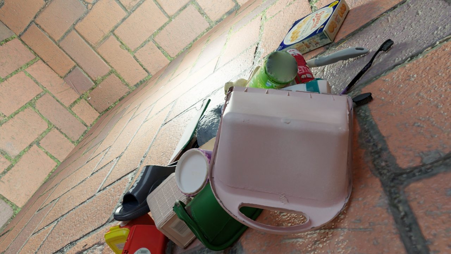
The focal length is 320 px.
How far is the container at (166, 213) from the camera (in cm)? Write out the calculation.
Edges: (156, 187), (192, 241)
Real span across the line of sight ≈ 12.8 cm
Span in pixels = √((192 - 156)² + (241 - 187)²) = 65 px
Depth = focal length · real span / span in pixels = 320 · 12.8 / 65 = 63.0 cm
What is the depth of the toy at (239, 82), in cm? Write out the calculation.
Edges: (223, 87), (259, 68)
Real span across the line of sight ≈ 12.3 cm
Span in pixels = √((259 - 223)² + (87 - 68)²) = 41 px
Depth = focal length · real span / span in pixels = 320 · 12.3 / 41 = 96.0 cm
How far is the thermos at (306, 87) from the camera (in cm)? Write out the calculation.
Edges: (221, 105), (329, 85)
Real span across the line of sight ≈ 22.7 cm
Span in pixels = √((329 - 221)² + (105 - 85)²) = 110 px
Depth = focal length · real span / span in pixels = 320 · 22.7 / 110 = 66.0 cm
